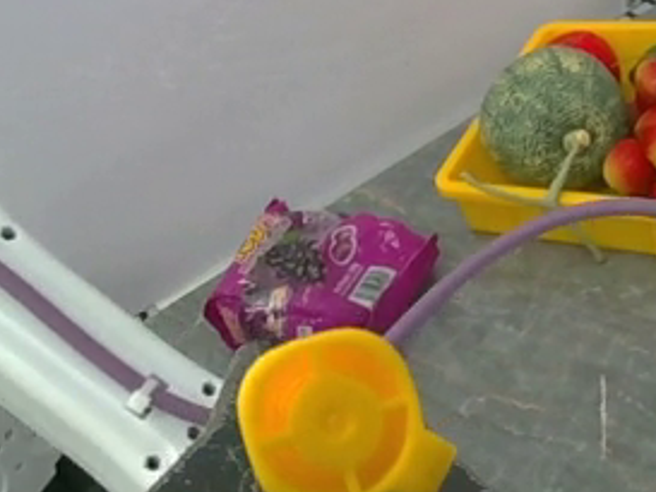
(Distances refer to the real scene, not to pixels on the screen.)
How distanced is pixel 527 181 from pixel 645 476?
0.866 feet

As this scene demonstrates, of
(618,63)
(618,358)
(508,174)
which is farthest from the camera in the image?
(618,63)

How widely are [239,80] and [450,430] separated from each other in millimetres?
408

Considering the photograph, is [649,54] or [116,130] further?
[116,130]

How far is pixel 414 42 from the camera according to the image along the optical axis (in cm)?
96.3

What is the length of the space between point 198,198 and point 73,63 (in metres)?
0.188

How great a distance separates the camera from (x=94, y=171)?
880 mm

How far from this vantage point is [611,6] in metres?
1.052

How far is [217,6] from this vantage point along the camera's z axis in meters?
0.856

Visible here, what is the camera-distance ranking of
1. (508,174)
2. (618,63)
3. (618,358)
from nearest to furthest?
(618,358), (508,174), (618,63)

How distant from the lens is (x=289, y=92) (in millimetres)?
930

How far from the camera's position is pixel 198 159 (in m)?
0.921

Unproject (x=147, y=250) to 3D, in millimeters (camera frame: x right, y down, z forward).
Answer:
(-181, 5, 946)

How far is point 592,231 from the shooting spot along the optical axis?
731 mm

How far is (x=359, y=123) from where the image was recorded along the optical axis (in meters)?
0.981

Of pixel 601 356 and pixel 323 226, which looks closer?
pixel 601 356

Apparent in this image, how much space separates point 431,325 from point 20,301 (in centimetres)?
42.3

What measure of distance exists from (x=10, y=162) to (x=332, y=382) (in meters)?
0.802

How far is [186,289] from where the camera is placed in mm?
979

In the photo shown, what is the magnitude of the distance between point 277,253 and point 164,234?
0.213 metres

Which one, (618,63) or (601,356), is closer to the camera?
(601,356)

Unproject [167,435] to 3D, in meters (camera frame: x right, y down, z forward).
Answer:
(-0.066, 0.078, 0.386)

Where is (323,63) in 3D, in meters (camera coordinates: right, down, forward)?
(-0.004, -0.180, 0.931)
